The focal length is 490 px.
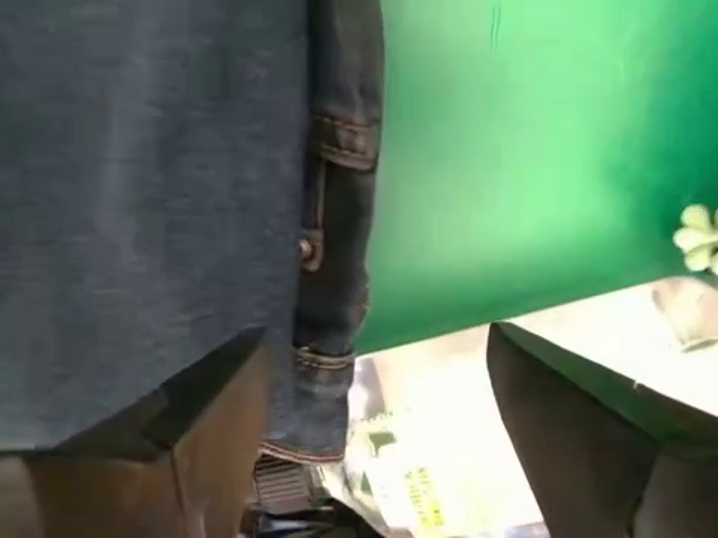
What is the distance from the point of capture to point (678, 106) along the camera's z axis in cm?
16.0

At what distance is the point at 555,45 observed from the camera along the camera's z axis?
0.152 meters

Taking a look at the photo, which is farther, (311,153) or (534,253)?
(534,253)

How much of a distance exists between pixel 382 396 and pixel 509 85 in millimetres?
119

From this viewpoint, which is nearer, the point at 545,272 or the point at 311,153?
the point at 311,153

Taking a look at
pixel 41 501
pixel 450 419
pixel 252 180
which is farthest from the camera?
pixel 450 419

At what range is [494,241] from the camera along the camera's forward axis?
0.183 metres

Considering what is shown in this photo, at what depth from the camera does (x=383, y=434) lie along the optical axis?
0.616 ft

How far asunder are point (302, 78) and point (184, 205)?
0.044 metres

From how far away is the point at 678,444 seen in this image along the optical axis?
0.194 feet

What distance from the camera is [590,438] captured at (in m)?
0.073

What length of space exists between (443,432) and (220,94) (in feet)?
0.464

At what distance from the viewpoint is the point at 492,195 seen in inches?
6.90

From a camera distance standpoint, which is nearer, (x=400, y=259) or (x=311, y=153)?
(x=311, y=153)

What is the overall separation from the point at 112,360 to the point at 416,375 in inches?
4.17

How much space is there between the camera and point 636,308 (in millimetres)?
163

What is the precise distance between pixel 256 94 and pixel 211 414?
8.3 centimetres

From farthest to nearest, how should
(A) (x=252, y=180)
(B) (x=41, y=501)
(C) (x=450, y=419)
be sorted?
(C) (x=450, y=419) > (A) (x=252, y=180) > (B) (x=41, y=501)

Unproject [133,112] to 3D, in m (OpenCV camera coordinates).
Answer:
(-0.054, -0.038, 0.114)

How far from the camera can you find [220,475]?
0.069 metres

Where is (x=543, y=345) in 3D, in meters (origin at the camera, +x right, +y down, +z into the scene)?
(0.034, 0.014, 0.091)

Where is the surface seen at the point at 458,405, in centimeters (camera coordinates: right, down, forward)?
(3.6, 5.0, 18.0)
